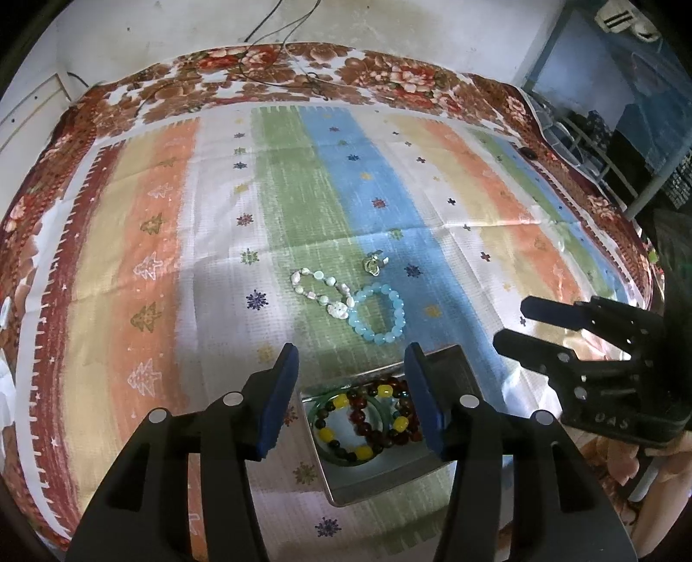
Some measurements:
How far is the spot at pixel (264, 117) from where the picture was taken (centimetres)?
The spot at pixel (264, 117) sits about 45.0 cm away.
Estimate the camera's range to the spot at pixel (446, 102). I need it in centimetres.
It's roughly 74.0 cm from the lens.
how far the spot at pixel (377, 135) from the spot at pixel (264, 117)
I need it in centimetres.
Straight line: 24.1 cm.
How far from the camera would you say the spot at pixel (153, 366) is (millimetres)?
Close to 197 mm.
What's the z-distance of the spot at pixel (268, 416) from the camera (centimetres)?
The depth is 7.5 cm.
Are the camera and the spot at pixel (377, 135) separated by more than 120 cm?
no
